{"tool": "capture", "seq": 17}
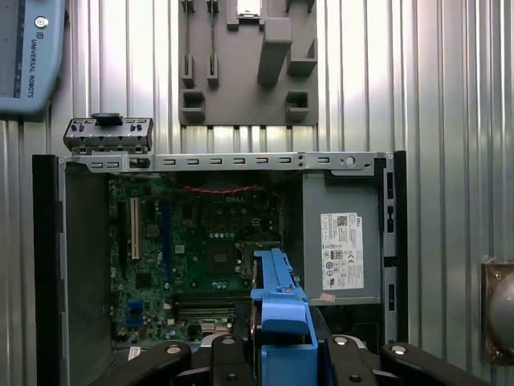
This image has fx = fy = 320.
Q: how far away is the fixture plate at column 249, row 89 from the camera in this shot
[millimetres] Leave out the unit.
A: 469
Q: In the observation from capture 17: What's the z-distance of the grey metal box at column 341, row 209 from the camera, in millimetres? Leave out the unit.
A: 323
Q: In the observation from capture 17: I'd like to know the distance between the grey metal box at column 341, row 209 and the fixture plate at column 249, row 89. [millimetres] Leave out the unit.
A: 245
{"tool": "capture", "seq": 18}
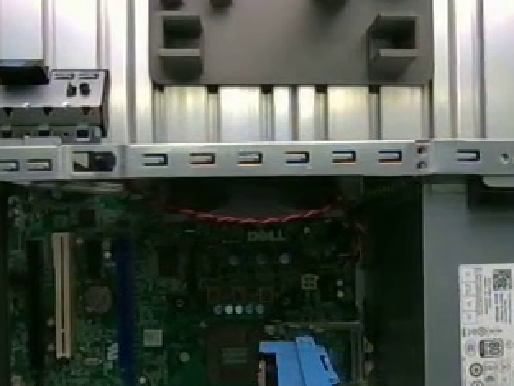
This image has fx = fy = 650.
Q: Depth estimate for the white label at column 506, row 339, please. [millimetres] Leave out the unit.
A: 318
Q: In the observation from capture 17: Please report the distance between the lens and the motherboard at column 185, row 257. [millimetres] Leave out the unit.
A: 456
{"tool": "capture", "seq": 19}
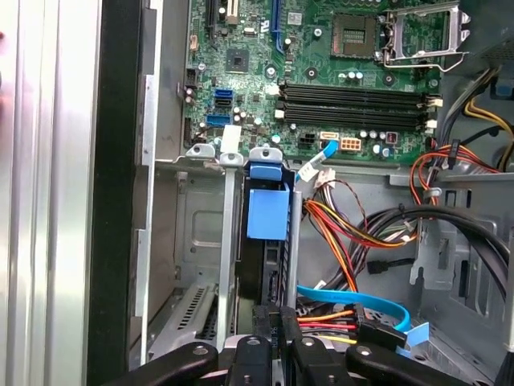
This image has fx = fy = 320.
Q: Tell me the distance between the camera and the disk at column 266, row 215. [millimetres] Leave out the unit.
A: 169
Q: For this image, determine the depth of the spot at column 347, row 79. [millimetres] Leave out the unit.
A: 307
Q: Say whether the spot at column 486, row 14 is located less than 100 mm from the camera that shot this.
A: no
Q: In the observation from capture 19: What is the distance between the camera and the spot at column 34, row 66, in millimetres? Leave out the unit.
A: 320
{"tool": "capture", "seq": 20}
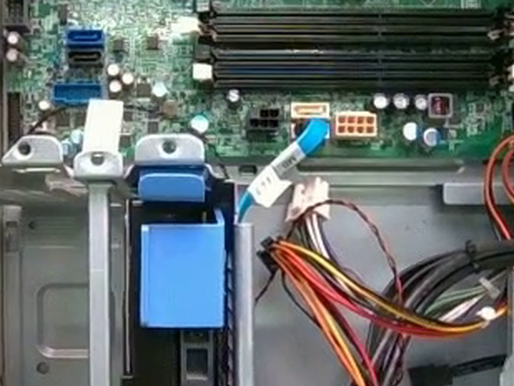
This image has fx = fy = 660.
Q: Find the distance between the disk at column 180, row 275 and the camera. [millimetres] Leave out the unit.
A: 164
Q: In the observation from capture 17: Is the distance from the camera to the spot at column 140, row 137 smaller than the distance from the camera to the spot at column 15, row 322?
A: yes
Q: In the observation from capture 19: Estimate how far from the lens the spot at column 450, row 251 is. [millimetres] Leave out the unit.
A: 271
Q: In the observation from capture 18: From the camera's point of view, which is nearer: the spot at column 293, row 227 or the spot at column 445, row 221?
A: spot at column 445, row 221
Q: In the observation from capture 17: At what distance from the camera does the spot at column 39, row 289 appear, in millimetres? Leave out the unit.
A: 295
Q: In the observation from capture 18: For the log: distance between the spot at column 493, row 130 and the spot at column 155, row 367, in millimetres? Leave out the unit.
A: 302
